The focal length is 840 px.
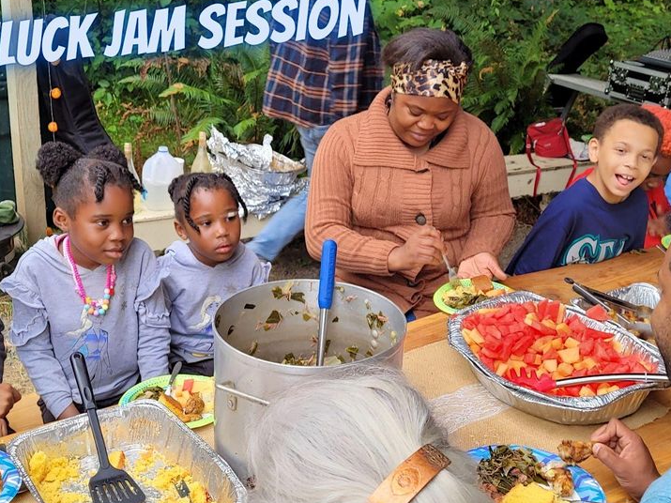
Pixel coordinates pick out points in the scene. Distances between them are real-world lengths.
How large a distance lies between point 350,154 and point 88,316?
1.17 metres

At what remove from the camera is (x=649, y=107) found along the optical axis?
4111 millimetres

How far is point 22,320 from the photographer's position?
8.82ft

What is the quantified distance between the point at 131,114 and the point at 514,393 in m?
6.16

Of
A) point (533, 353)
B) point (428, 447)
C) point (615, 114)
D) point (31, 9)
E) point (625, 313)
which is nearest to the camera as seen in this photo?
point (428, 447)

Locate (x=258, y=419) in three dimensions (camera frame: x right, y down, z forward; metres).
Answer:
(-0.14, 0.31, 1.55)

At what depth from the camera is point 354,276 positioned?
11.0 feet

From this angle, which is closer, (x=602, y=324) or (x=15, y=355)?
(x=602, y=324)

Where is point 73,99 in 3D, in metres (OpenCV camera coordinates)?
(-1.49, -0.86, 4.75)

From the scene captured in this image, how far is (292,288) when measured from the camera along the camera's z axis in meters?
1.93

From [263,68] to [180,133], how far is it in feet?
3.09

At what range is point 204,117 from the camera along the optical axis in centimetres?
708

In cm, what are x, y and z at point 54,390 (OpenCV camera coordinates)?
(-90, 45, 267)

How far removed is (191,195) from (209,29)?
2850 millimetres

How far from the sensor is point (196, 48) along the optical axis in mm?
7440

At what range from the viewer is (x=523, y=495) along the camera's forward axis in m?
1.80

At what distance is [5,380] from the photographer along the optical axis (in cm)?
429

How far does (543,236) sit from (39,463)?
2.26 m

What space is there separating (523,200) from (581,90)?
1.02 m

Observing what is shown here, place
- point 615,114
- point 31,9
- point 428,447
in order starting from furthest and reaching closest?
point 31,9, point 615,114, point 428,447

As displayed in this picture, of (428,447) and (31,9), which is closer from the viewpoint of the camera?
(428,447)

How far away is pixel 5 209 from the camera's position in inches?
190

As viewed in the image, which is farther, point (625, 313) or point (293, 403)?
point (625, 313)
